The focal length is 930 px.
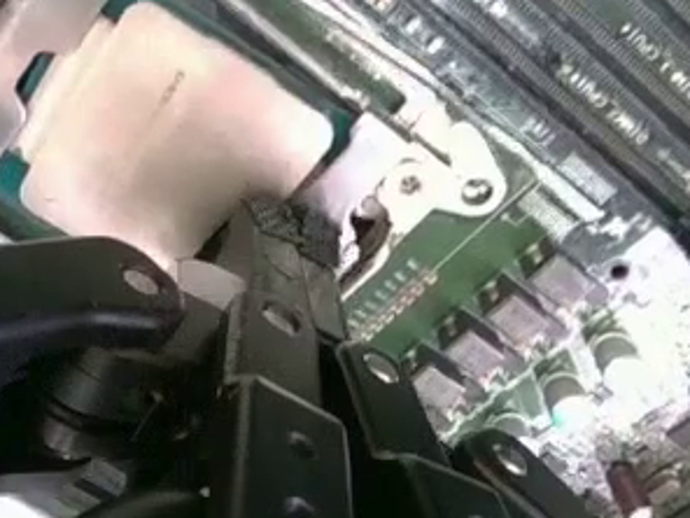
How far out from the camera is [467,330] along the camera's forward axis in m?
0.17

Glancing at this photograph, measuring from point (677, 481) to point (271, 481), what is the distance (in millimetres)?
142

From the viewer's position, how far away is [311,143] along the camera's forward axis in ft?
0.50

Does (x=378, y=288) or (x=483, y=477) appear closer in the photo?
(x=483, y=477)

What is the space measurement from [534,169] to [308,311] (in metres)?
0.06

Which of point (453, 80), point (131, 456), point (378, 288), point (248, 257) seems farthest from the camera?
point (378, 288)

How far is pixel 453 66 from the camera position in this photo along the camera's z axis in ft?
0.50

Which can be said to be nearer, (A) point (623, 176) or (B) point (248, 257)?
(B) point (248, 257)

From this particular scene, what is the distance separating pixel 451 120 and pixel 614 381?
60 millimetres

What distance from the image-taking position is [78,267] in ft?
0.34

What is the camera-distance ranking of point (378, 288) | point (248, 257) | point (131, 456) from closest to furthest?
1. point (131, 456)
2. point (248, 257)
3. point (378, 288)

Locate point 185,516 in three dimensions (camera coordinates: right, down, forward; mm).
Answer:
(-14, 23, 82)

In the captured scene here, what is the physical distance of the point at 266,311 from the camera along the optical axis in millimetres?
121

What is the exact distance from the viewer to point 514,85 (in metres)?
0.15

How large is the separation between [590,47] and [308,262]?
0.06m

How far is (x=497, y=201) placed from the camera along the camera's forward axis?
16.6cm

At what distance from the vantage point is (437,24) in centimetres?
14.9

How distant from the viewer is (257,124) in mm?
149

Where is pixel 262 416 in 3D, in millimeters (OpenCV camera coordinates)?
(-8, 16, 93)

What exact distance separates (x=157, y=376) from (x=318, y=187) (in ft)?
0.18

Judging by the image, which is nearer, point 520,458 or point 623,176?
point 520,458

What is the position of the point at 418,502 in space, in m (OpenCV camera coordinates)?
(0.007, 0.025, 0.096)
